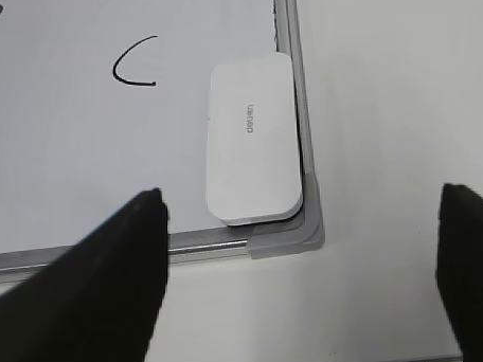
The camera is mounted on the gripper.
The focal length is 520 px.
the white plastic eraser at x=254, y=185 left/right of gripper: left
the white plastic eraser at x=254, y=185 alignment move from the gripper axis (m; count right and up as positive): [-0.025, -0.102]
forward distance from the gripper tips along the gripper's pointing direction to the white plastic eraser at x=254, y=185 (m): 0.177
